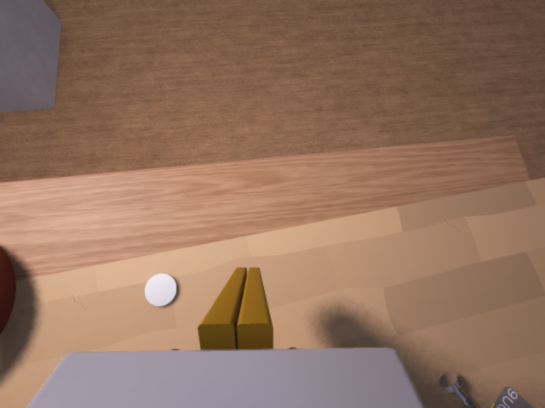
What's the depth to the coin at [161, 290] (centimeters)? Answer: About 17.6 cm from the camera.
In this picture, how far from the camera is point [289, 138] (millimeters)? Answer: The camera is 1204 mm from point [289, 138].
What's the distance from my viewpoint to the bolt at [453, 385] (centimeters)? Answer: It's roughly 16.0 cm from the lens.
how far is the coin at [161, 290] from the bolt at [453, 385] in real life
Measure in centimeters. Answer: Around 18.4 cm, point to point.
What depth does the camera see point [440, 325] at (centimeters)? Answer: I'd estimate 17.8 cm.
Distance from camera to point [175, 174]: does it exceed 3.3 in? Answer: Yep.
